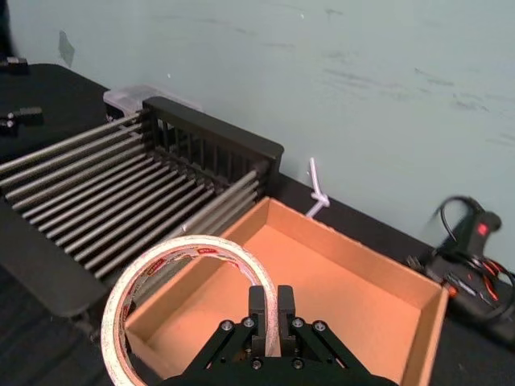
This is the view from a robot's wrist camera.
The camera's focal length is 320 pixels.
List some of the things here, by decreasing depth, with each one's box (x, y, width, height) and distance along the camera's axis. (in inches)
- clear plastic container: [104, 84, 99, 37], 20.0 in
- black metal dish rack: [0, 97, 283, 221], 14.2 in
- brown cardboard box: [126, 199, 321, 187], 11.9 in
- black electronic device: [408, 196, 107, 153], 11.4 in

